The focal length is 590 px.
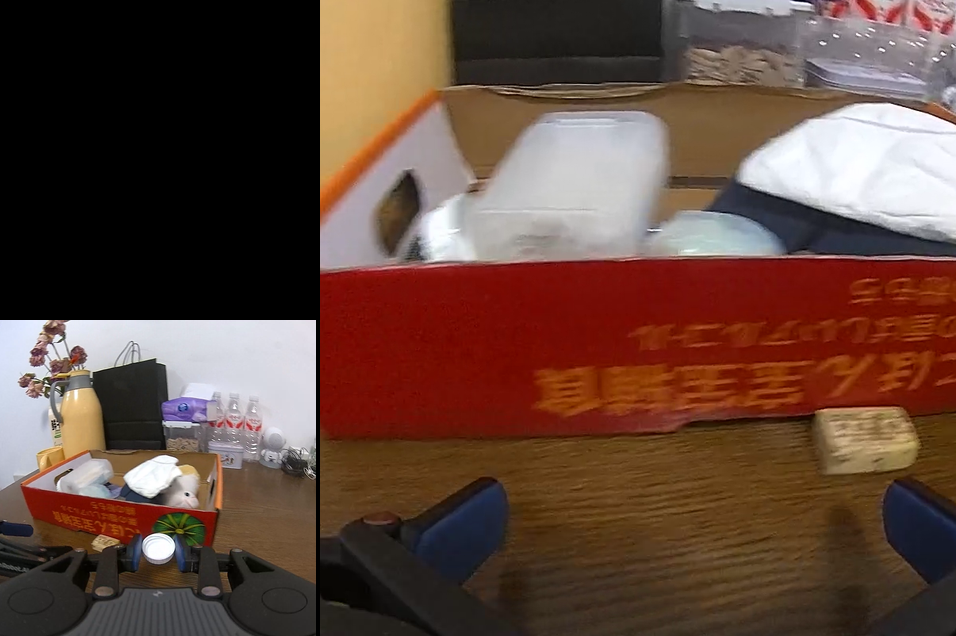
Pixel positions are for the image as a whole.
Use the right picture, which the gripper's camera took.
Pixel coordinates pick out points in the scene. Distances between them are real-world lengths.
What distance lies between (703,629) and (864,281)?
10.7cm

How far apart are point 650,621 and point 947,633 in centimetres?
10.0

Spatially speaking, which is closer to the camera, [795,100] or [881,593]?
[881,593]

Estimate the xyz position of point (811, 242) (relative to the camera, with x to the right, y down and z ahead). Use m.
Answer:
(0.070, -0.031, 0.234)

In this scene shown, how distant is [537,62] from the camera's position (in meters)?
0.47

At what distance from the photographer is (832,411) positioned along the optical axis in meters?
0.19

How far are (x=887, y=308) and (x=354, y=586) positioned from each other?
157 millimetres

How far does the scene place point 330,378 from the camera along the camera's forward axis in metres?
0.17

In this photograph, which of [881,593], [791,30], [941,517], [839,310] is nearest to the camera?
[941,517]

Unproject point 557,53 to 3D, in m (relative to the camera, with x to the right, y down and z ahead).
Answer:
(-0.073, -0.226, 0.472)

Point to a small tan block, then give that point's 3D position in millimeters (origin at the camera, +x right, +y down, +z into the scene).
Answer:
(865, 437), at (74, 39, 180)

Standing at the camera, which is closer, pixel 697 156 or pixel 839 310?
pixel 839 310

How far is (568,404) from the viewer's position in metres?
0.18

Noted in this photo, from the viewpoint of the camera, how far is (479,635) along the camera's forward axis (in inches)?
2.50

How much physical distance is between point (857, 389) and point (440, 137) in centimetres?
27.4

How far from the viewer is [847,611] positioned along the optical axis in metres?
0.14

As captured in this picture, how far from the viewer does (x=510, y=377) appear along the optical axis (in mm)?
177

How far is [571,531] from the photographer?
0.17m
